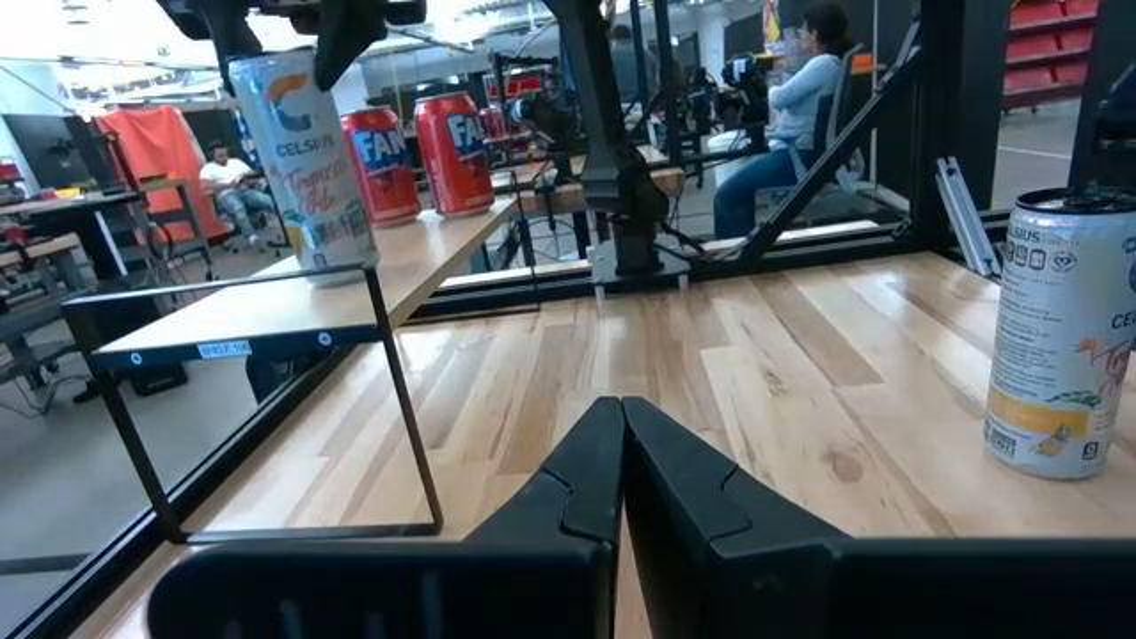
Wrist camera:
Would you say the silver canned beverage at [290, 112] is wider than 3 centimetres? yes
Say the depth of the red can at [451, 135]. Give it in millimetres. ~580 millimetres
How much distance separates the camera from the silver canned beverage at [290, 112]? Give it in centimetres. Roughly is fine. ~37 centimetres
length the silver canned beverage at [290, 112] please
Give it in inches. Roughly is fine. ~6 inches
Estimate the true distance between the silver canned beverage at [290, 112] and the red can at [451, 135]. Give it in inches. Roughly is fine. ~9 inches
